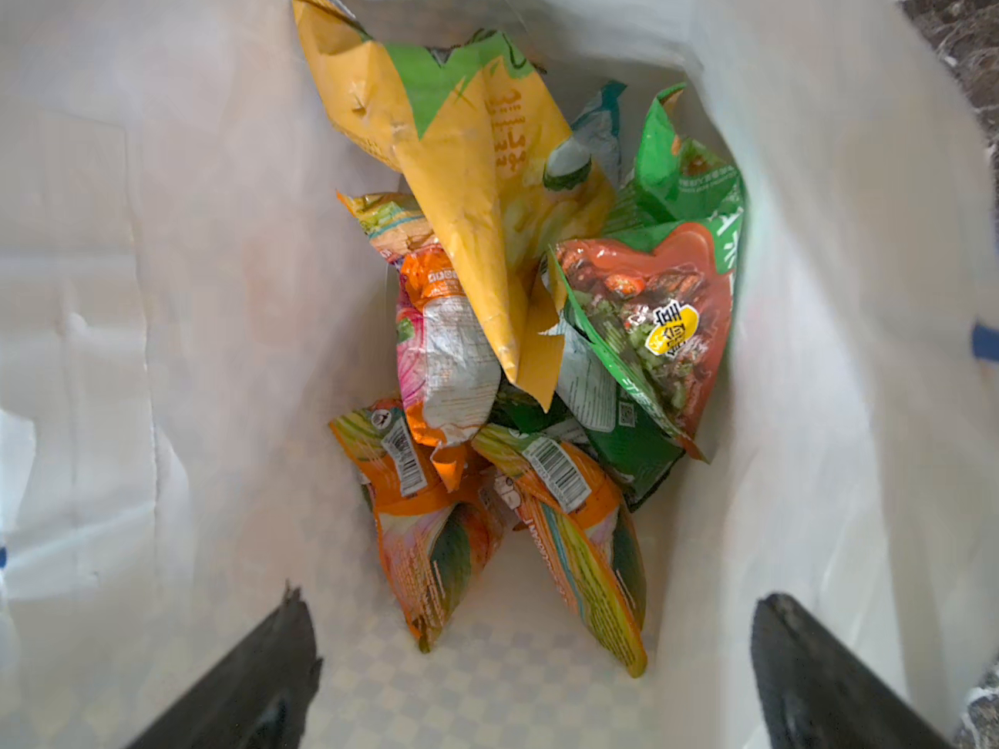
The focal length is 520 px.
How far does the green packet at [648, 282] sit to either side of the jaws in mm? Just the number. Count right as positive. +46
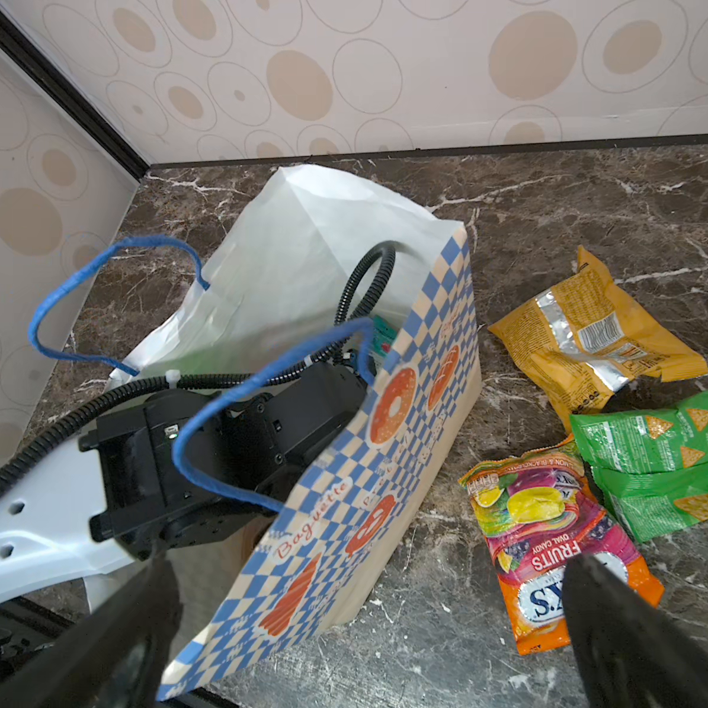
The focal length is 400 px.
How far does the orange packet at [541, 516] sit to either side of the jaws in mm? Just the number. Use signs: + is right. +162
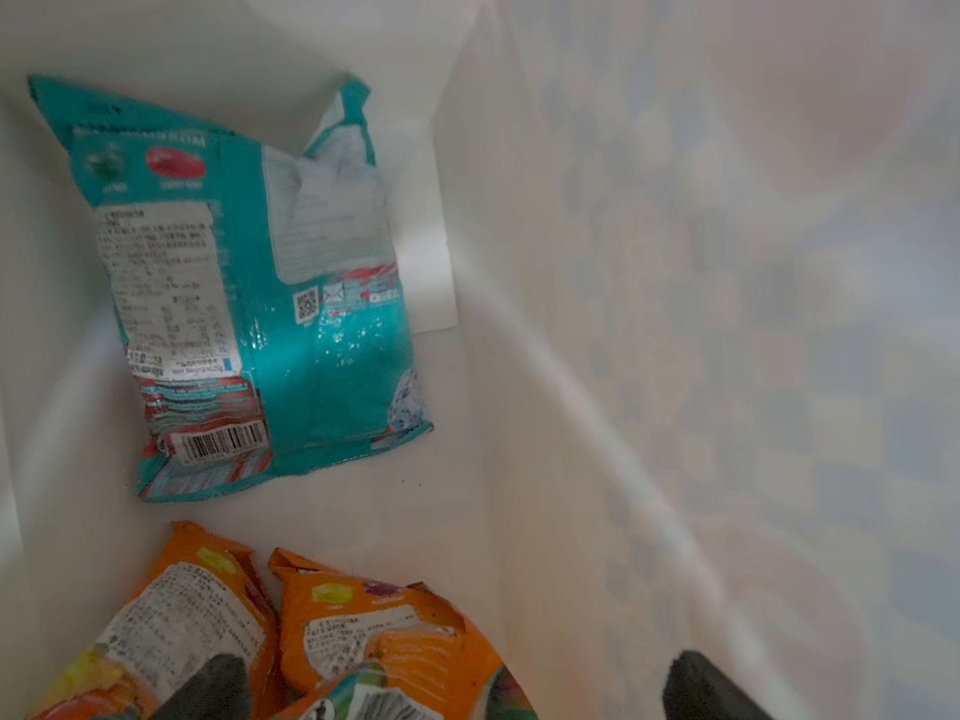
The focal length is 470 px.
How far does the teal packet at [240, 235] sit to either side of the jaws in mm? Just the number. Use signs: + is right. -75
